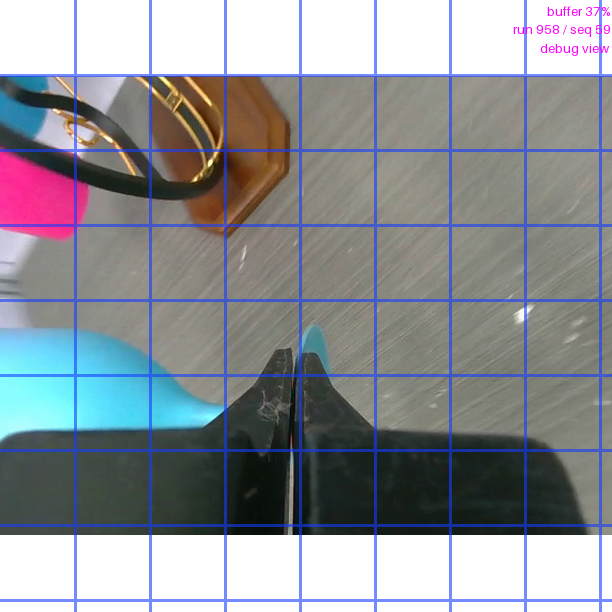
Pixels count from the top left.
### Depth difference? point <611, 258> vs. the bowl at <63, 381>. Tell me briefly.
6.5 cm farther.

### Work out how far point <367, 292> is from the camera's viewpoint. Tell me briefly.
It's about 31.7 cm away.

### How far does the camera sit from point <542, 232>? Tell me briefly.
Roughly 25.2 cm from the viewpoint.

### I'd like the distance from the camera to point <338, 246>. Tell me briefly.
The camera is 33.5 cm from point <338, 246>.

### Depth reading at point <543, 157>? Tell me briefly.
I'd estimate 25.4 cm.

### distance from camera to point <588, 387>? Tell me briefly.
The depth is 23.4 cm.

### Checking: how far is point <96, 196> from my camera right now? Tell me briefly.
Maybe 56.4 cm.

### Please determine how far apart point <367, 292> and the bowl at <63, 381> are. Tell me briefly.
Around 21.3 cm.

